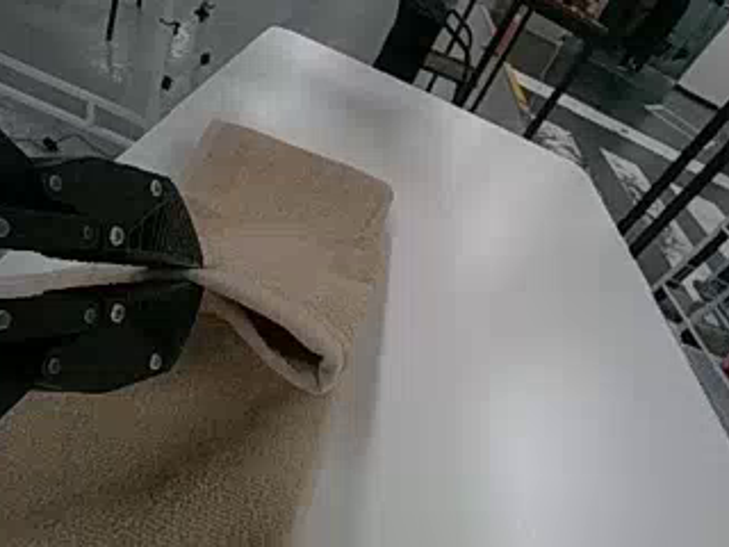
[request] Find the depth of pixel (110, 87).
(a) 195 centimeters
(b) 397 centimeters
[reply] a
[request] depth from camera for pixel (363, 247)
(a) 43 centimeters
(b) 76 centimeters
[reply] a
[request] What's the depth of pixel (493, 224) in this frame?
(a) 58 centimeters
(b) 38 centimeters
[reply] a
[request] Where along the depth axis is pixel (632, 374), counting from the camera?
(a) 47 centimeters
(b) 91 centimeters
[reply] a
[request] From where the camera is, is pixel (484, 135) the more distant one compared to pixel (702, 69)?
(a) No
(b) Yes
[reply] a
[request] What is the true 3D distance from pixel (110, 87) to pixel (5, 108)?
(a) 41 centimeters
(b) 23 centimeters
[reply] a
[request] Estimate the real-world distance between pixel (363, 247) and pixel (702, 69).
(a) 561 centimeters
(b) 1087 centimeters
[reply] b
